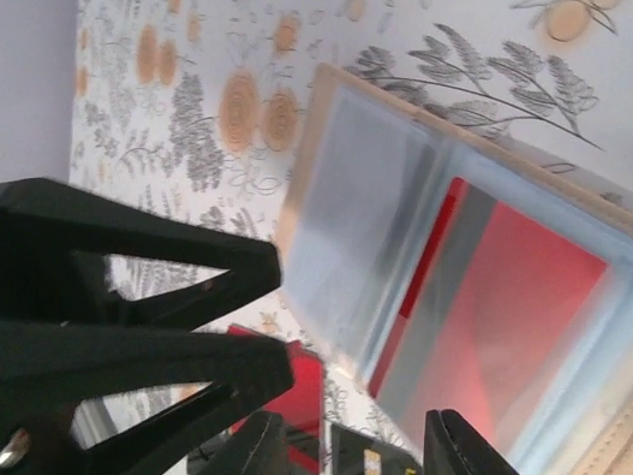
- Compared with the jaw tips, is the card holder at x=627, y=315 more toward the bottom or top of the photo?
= top
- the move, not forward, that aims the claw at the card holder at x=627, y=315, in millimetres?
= right by 64 / up by 4
